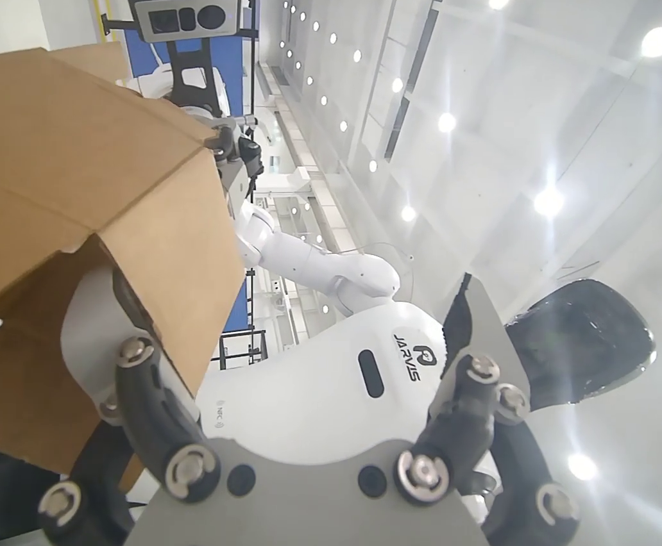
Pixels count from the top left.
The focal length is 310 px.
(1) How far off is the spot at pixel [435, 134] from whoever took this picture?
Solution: 5.13 m
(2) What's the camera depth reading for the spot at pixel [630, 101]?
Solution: 3.29 m
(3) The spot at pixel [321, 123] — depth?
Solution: 7.24 m
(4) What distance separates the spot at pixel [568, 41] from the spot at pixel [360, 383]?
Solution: 5.18 m
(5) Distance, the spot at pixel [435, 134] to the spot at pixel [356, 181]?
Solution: 2.03 m
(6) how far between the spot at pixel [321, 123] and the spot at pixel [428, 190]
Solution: 3.39 m
